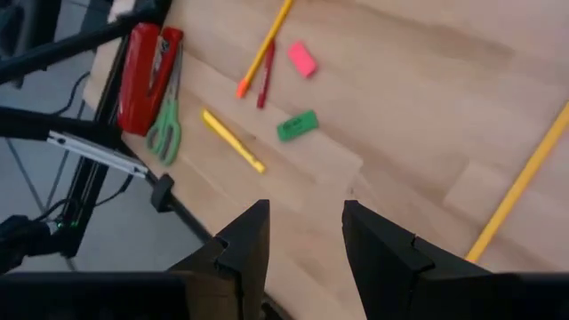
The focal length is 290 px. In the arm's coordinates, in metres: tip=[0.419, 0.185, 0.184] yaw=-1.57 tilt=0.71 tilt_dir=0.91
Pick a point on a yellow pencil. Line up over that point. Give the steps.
Yellow pencil: at (524, 179)
Where the gripper would land: (410, 191)
Offset right in the picture ≈ 0.084 m
Offset up in the picture ≈ 0.012 m
Picture right, in the arm's axes = (cos(yaw), sin(yaw)) = (cos(-1.57), sin(-1.57)) = (0.001, -1.000)
Picture up, in the arm's axes = (-sin(yaw), cos(yaw)) = (1.000, 0.001)
Move = offset right × picture right + offset up × picture up = 0.084 × (0.001, -1.000) + 0.012 × (1.000, 0.001) = (0.012, -0.084) m
New position = tip + move = (0.419, 0.185) + (0.012, -0.084) = (0.431, 0.101) m
Distance to move = √(0.012² + (-0.084)²) = 0.085 m
Lined up before the move (within 0.02 m)? 0.085 ≥ 0.02, so no
